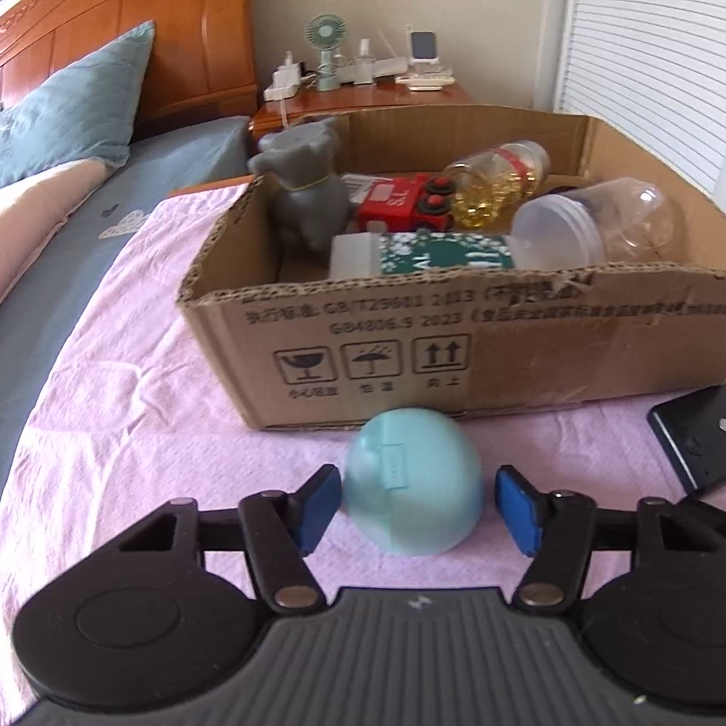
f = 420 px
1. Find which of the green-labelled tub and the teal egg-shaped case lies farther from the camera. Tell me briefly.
the green-labelled tub
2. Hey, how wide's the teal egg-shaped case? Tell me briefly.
About 5 centimeters.
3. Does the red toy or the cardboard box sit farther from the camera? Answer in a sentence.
The red toy is more distant.
